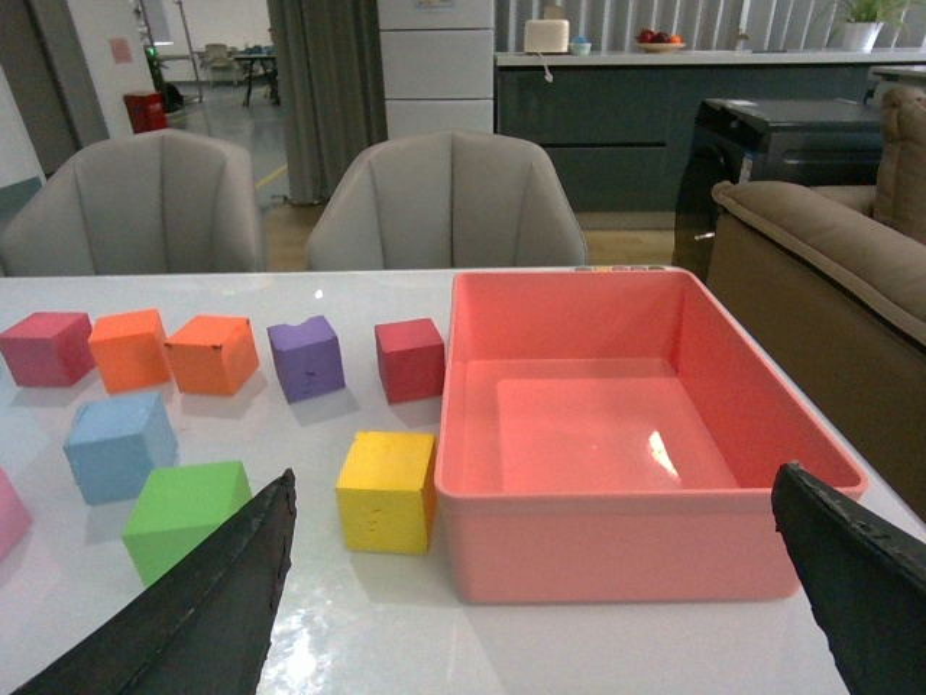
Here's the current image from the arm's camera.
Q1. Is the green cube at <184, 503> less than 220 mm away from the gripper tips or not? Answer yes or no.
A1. No

